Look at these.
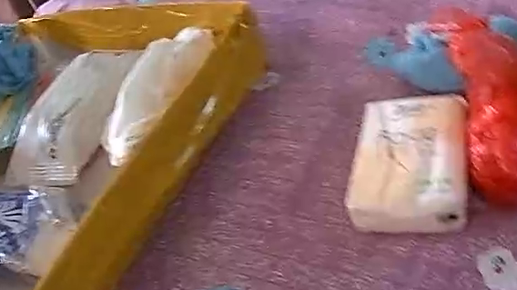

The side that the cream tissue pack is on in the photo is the right.
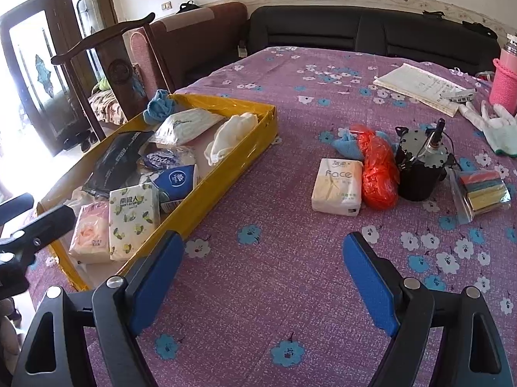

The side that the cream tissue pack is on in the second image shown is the right.
